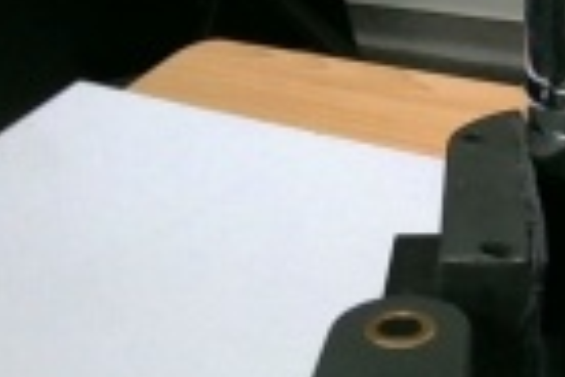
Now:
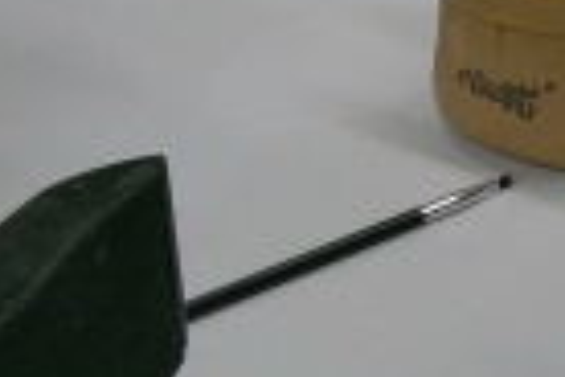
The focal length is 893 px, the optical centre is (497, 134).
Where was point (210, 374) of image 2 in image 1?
out of view
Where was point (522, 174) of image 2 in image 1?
out of view
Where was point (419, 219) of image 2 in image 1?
out of view
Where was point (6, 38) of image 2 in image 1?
out of view
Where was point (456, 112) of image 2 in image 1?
out of view
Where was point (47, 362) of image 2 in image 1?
on the gripper
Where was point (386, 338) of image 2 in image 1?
out of view
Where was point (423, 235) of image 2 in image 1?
out of view
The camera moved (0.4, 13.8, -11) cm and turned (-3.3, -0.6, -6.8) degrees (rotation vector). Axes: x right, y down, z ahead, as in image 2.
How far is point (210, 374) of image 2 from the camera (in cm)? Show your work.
Same point in image 1: out of view, so can't triangulate
Depth by eye: about 25.8 cm
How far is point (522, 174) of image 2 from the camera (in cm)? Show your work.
Same point in image 1: out of view, so can't triangulate
Depth by eye: about 32.0 cm
